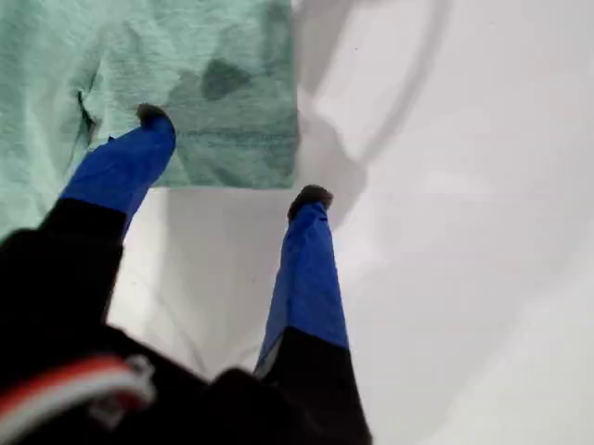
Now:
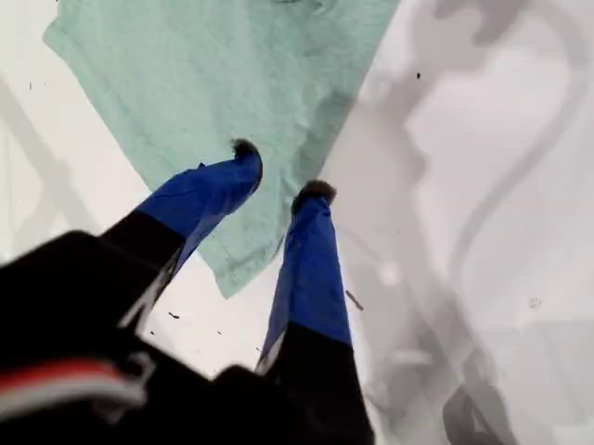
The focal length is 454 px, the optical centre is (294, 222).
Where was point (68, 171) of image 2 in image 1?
out of view
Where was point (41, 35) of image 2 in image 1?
out of view
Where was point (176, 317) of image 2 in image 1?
out of view
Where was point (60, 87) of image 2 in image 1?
out of view
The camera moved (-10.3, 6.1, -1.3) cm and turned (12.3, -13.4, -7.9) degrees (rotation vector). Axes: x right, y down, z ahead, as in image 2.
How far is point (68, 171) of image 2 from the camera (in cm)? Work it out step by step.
In image 1: out of view, so can't triangulate
Estimated depth ≈ 40.5 cm
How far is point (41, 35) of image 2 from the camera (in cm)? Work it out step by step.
In image 1: out of view, so can't triangulate
Estimated depth ≈ 38.5 cm
